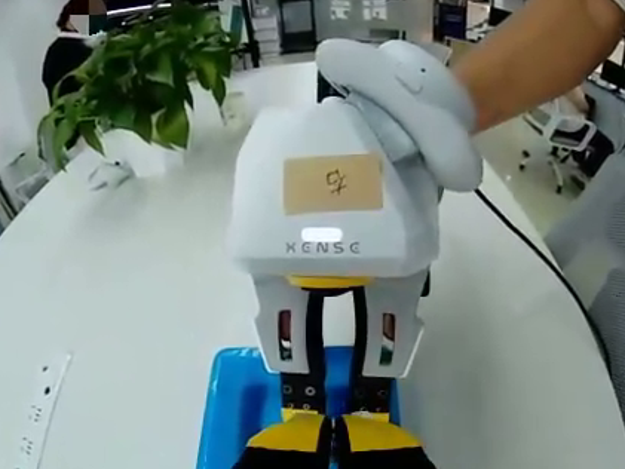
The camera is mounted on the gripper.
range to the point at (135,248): 0.391 m
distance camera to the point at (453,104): 0.076 m
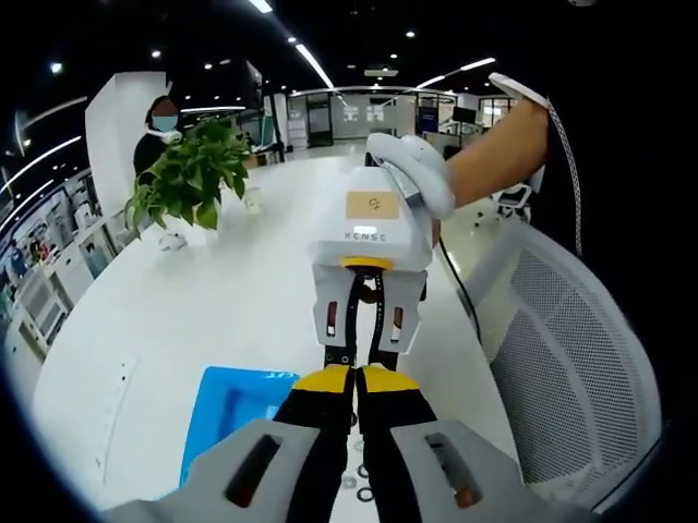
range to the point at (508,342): 0.277 m
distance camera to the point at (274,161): 1.789 m
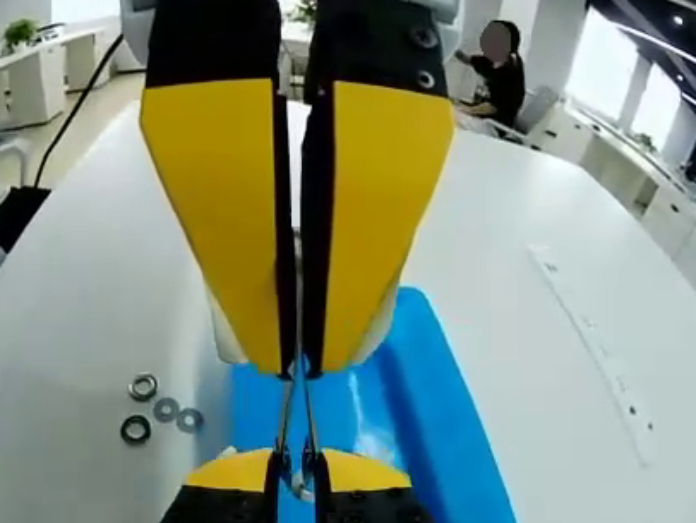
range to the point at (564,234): 0.489 m
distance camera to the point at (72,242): 0.263 m
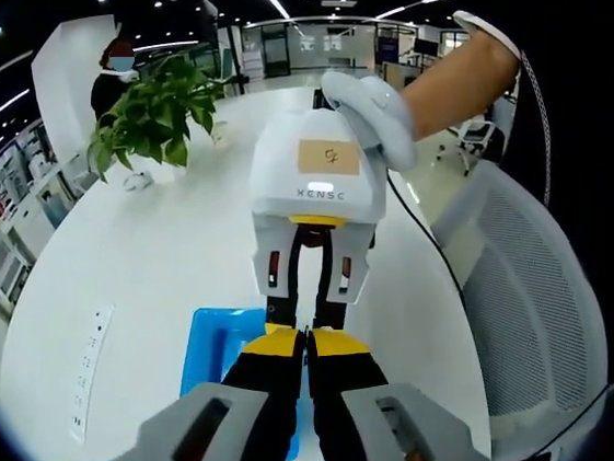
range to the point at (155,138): 0.421 m
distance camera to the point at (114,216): 0.484 m
